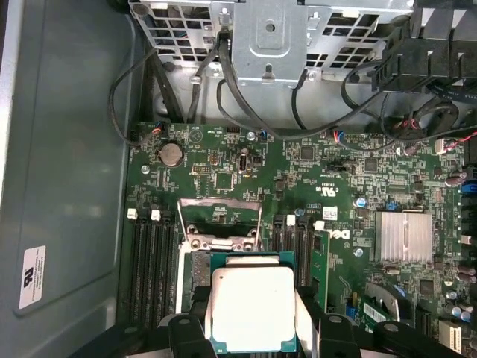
To put the heat sink at pixel column 402, row 236 dead centre, is aiming the camera a bit more to the right the correct fix?
1: no
2: yes
2
To tow the heat sink at pixel column 402, row 236 toward the nearer side edge of the picture, do you pull it right?
1: yes
2: no
1
